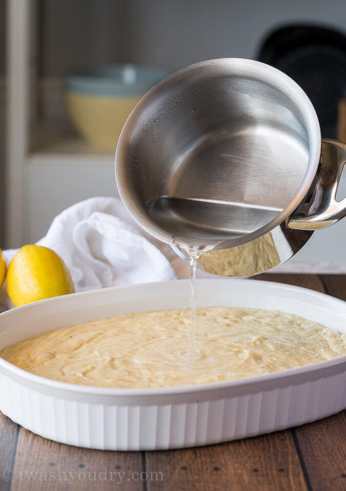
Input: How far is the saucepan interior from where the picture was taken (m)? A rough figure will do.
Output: 0.89 metres
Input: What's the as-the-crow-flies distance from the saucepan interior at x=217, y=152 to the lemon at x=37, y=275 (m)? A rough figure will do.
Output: 0.19 metres
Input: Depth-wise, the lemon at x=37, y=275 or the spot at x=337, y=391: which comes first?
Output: the spot at x=337, y=391
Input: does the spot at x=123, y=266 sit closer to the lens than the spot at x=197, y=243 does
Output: no
